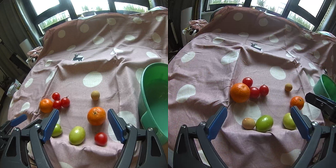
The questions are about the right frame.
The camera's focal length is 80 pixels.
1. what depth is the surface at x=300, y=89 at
0.253 m
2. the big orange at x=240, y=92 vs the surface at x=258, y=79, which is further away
the surface at x=258, y=79
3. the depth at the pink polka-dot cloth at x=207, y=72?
0.227 m
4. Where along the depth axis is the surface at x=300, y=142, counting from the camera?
0.119 m
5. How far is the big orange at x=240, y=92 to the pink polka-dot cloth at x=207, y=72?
0.144 m
